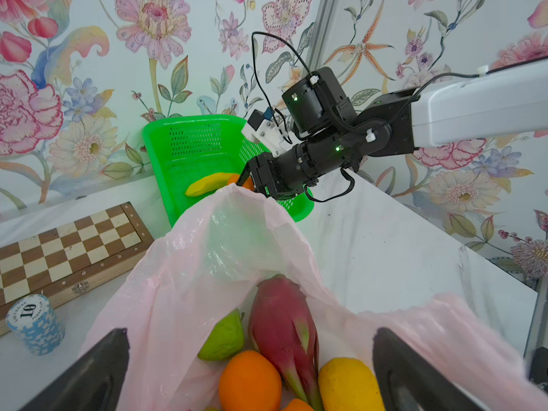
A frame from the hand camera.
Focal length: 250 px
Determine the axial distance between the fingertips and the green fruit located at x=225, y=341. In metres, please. About 0.156 m.
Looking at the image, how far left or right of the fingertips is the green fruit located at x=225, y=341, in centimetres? Approximately 3.0 cm left.
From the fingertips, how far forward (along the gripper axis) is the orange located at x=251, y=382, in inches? About 4.3 in.
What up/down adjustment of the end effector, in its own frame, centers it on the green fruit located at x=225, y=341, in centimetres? Shift 21.3 cm down.
